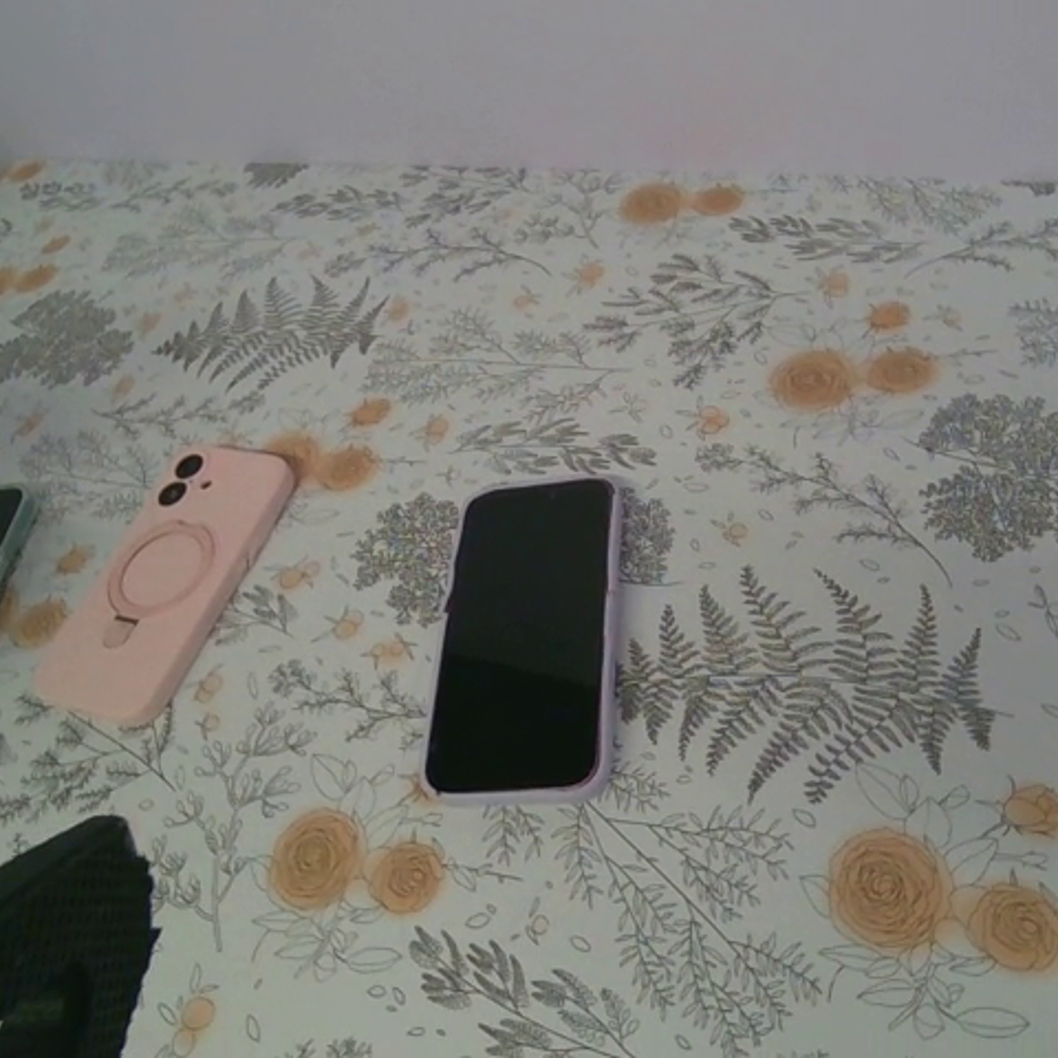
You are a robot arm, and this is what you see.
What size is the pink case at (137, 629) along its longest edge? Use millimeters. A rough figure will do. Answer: Physically, the pink case at (137, 629) is about 149 millimetres in length.
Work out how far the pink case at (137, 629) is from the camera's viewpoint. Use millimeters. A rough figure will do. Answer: The camera's distance to the pink case at (137, 629) comes out to 444 millimetres.
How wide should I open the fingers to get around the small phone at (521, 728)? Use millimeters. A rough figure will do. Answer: The physical width of the small phone at (521, 728) comes out to 74 millimetres.
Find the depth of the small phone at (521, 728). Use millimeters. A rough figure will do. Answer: Along the camera's viewing axis, the small phone at (521, 728) is 368 millimetres out.
